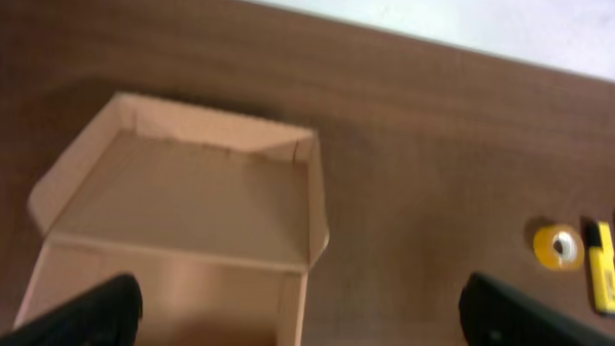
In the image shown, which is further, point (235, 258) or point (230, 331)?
point (230, 331)

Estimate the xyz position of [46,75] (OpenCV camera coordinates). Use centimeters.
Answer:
(-29.2, -11.0, 36.6)

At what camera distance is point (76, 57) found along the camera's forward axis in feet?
1.241

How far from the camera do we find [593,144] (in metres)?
0.492

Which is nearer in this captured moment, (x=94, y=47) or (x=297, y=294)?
(x=297, y=294)

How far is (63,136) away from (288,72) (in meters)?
0.264

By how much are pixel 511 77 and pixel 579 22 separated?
0.099m

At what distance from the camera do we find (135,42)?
0.397 metres

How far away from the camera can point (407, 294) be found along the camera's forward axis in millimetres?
375

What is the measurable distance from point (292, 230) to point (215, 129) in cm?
13.3

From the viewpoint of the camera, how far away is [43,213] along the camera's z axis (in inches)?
9.40

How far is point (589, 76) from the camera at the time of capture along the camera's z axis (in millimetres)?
526

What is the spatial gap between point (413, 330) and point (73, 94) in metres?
0.460

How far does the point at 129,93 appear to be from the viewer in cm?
37.8

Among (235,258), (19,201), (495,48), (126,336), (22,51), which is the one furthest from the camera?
(495,48)

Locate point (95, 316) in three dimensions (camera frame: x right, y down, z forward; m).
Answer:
(-0.048, 0.033, 0.075)

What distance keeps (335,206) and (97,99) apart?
0.972 ft

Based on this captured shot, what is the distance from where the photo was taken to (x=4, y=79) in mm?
356

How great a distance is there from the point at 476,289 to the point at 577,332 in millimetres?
27

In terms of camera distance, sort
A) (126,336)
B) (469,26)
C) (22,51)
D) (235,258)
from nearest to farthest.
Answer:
1. (126,336)
2. (235,258)
3. (22,51)
4. (469,26)

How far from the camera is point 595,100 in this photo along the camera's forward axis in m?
0.518

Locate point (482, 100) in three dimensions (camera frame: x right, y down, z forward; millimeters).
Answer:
(253, -105, 476)

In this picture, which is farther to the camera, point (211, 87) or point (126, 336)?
point (211, 87)
